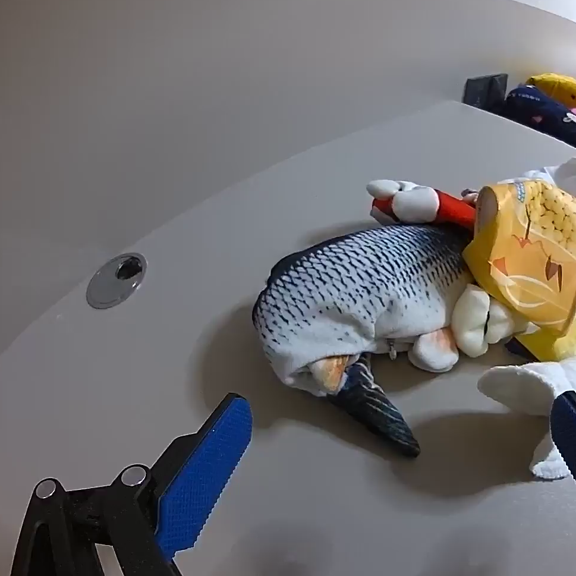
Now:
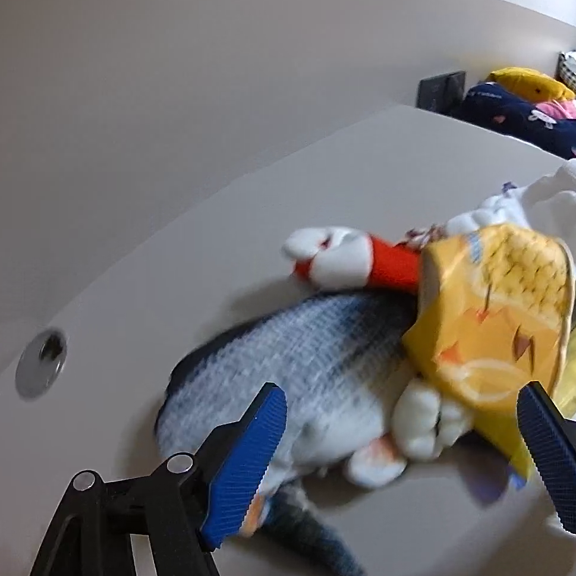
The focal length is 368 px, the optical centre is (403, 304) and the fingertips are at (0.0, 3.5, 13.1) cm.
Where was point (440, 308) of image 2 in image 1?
[496, 225]
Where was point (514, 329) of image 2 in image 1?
[547, 256]
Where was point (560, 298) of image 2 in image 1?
out of view
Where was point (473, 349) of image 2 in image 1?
[516, 266]
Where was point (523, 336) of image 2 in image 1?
[553, 263]
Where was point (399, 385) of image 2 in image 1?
[458, 290]
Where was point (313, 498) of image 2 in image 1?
[378, 382]
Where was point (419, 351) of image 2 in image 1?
[476, 262]
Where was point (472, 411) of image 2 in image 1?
[513, 315]
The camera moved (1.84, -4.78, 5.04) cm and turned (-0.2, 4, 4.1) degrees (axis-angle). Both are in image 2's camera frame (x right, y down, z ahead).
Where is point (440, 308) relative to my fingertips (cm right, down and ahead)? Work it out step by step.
Match in image 1: (496, 225)
Lens distortion: small
With the camera's turn undone = (496, 225) rotated by (0.2, -4, -4.1) degrees = (463, 219)
Parallax in y = 219 - 308 = -89 px
Pixels from centre = 219 - 304 = -85 px
Depth = (focal length * move down - pixels from centre * move ahead) / parallax = (368 * (-4.78) - (-85) * 5.04) / (-89) = (-1759.04 - (-428.4)) / (-89) = -1330.64 / (-89) = 15.0 cm
Right of the camera = (x - centre x) * depth / focal length = (440 - 403) * 15.0 / 368 = 1.5 cm
Down from the camera = (y - centre y) * depth / focal length = (308 - 304) * 15.0 / 368 = 0.2 cm
Offset = (right, down, depth) - fingertips = (1.5, 0.2, 15.0) - (0.0, 3.5, 13.1) = (1.5, -3.3, 1.9) cm
Between the fingers? no
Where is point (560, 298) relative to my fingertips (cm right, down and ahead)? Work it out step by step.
Match in image 1: out of view, so can't triangulate
Estimated depth: about 17.5 cm
Right of the camera: about 8.0 cm
Down from the camera: about -0.3 cm
Offset = (right, down, depth) - fingertips = (8.0, -0.3, 17.5) - (0.0, 3.5, 13.1) = (8.0, -3.8, 4.4) cm
Between the fingers? no
